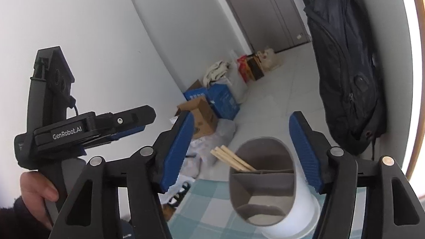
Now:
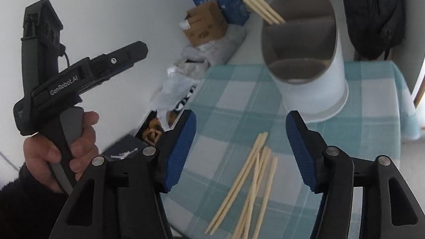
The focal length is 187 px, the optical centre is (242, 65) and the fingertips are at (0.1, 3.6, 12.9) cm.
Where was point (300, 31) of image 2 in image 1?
[264, 178]
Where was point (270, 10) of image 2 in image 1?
[236, 158]
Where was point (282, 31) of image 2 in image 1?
[248, 177]
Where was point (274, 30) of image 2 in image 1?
[241, 176]
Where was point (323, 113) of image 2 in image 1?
[293, 236]
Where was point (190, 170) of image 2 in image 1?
out of view
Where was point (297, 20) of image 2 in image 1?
[259, 171]
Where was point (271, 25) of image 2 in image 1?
[238, 172]
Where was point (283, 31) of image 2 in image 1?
[249, 178]
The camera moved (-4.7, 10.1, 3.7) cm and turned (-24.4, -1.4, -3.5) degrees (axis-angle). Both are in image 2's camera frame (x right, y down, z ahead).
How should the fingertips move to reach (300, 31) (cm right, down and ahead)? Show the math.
Same point in image 1: (264, 178)
Lens distortion: too large to triangulate
Depth by eye ≈ 24.1 cm
Right of the camera ≈ 7.9 cm
Down from the camera ≈ -4.7 cm
Offset = (right, down, depth) - fingertips = (7.9, -4.7, 24.1) - (0.1, 3.6, 12.9) = (7.8, -8.3, 11.2) cm
Between the fingers? no
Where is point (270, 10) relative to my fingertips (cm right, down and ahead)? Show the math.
Same point in image 1: (236, 158)
Lens distortion: too large to triangulate
Depth by eye ≈ 25.5 cm
Right of the camera ≈ 4.0 cm
Down from the camera ≈ -7.8 cm
Offset = (right, down, depth) - fingertips = (4.0, -7.8, 25.5) - (0.1, 3.6, 12.9) = (3.9, -11.4, 12.6) cm
Between the fingers? no
